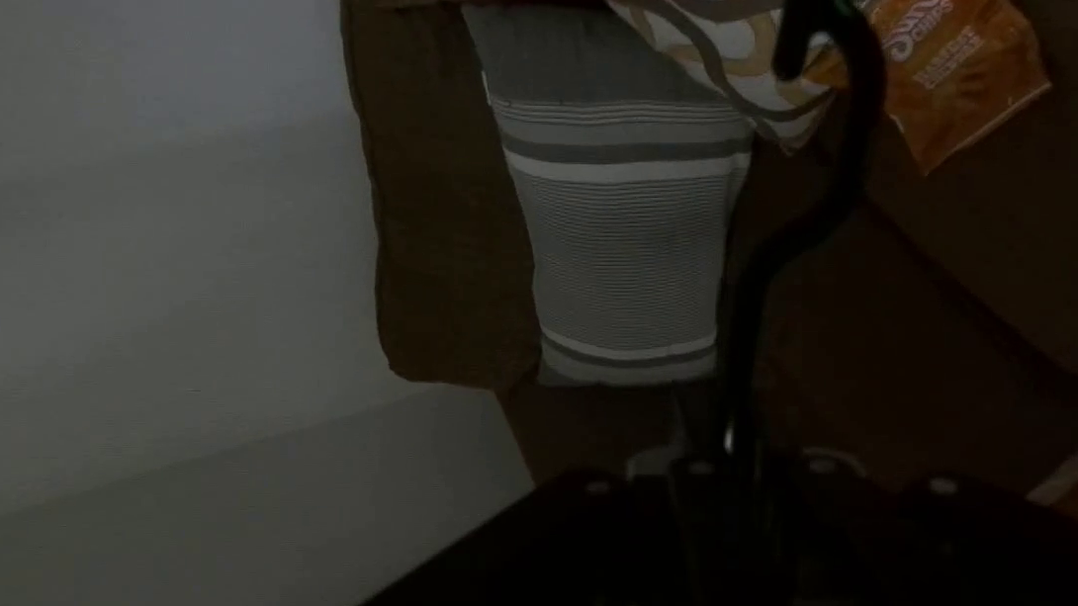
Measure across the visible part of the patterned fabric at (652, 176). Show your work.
Actual span ≈ 28.1 cm
Edges: (523, 204), (748, 157)
Apparent span = √((748 − 523)² + (204 − 157)²) = 230 px
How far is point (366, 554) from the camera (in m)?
1.509
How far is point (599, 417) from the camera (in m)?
1.194
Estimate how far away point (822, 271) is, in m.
0.804
